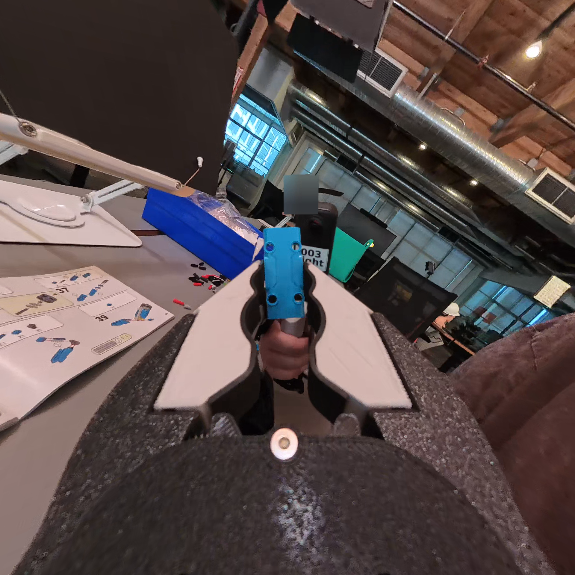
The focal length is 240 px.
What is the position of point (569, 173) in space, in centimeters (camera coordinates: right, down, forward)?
(377.1, -152.0, 322.7)

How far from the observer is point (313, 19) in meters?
0.665

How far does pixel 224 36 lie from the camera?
0.427 m

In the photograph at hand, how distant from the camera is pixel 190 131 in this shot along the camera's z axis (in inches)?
16.26

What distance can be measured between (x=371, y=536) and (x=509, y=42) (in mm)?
4089

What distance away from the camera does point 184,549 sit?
0.038m

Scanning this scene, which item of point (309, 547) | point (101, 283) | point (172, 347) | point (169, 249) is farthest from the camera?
point (169, 249)

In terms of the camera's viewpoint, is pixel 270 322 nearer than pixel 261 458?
No

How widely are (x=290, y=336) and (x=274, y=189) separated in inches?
133.25

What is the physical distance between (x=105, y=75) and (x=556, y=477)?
624 millimetres

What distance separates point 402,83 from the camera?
2912 mm

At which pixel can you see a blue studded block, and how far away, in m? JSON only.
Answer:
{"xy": [283, 275], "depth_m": 0.150}

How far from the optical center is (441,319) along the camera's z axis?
10.688ft

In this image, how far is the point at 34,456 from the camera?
0.152 meters

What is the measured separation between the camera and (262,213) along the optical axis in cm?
342.8

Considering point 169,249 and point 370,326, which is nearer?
point 370,326

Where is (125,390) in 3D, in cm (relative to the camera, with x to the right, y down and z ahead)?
(-4.4, 2.8, 6.6)

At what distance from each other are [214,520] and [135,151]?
0.420m
